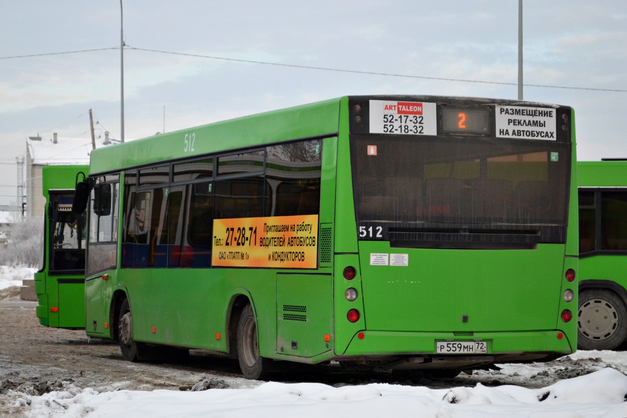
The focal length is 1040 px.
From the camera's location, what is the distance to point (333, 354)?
989 cm

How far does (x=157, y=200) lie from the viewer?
1401 cm

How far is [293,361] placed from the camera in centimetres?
1074

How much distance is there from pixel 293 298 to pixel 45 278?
31.7ft

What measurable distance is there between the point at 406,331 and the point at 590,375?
234 centimetres

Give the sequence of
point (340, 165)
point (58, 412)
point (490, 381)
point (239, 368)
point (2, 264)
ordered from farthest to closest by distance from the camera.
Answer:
point (2, 264)
point (239, 368)
point (490, 381)
point (340, 165)
point (58, 412)

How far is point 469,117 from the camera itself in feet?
34.0

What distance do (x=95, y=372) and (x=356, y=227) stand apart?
4297mm

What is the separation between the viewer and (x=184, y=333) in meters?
13.2

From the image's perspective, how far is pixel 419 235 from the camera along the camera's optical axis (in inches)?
394

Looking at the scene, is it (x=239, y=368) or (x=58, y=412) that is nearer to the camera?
(x=58, y=412)

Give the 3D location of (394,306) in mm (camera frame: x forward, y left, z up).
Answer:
(10023, -782, -944)

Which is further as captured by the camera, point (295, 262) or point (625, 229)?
point (625, 229)

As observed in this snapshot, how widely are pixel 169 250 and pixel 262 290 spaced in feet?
8.78

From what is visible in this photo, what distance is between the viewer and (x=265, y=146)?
37.3ft

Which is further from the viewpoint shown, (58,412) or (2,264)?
(2,264)

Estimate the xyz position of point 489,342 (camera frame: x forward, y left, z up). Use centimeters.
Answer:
(1027, -175, -132)

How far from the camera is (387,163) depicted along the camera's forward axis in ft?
32.6

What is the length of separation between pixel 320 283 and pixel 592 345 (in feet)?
22.5

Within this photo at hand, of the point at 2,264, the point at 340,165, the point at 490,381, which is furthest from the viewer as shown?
the point at 2,264

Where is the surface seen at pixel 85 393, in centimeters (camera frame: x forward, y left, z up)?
(902, 198, -161)

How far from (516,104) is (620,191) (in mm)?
6063

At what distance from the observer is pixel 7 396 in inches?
369
